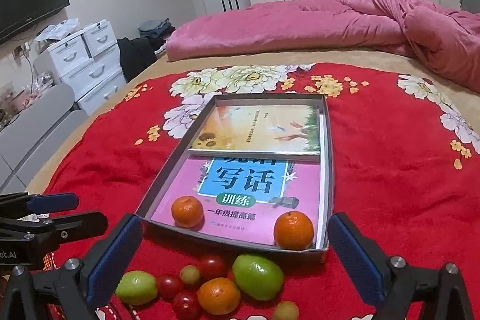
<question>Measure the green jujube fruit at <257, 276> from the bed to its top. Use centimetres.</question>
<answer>2.6 centimetres</answer>
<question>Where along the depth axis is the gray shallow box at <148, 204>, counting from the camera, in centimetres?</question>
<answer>27.8 centimetres</answer>
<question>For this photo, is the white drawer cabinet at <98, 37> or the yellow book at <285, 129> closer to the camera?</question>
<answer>The yellow book</answer>
